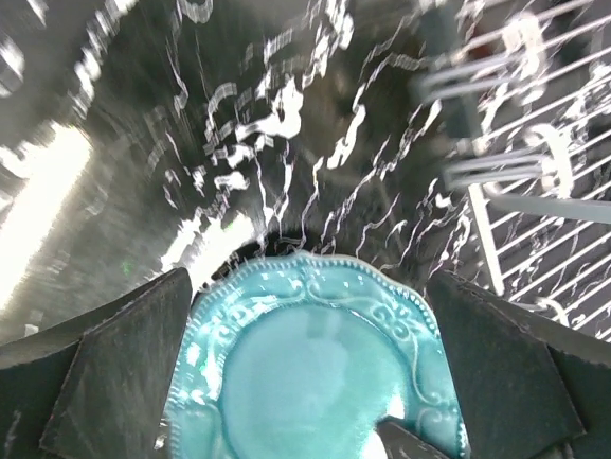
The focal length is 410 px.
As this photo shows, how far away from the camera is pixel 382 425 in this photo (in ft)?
0.91

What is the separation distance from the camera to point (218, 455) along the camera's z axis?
289 millimetres

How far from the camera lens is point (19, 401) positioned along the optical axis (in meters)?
0.06

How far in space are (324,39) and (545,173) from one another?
183 mm

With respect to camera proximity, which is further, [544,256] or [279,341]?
[544,256]

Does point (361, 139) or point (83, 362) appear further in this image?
point (361, 139)

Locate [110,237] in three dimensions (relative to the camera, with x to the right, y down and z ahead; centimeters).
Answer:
(-13.1, 0.6, 28.2)

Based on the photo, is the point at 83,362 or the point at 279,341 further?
the point at 279,341

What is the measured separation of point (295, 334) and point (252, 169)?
0.410 ft

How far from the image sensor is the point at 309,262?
307 mm

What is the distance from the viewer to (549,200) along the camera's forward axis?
23.6cm

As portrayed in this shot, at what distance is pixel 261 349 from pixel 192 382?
52mm

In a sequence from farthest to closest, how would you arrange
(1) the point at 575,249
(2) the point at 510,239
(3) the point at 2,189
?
(1) the point at 575,249 > (2) the point at 510,239 > (3) the point at 2,189

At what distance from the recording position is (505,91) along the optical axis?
371 millimetres

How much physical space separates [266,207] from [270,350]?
0.346ft

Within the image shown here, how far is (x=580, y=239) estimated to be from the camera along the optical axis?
17.19 inches

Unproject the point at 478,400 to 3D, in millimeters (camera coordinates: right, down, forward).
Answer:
(46, 46, 108)

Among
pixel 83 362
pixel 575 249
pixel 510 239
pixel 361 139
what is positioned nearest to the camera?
pixel 83 362

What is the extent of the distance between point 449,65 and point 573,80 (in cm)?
23.7

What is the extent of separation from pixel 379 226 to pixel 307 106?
0.379 ft

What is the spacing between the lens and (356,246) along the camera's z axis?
34.6 cm

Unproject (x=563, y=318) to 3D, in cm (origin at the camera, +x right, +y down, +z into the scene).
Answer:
(28.8, 9.9, 44.8)

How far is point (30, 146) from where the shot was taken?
0.26 metres
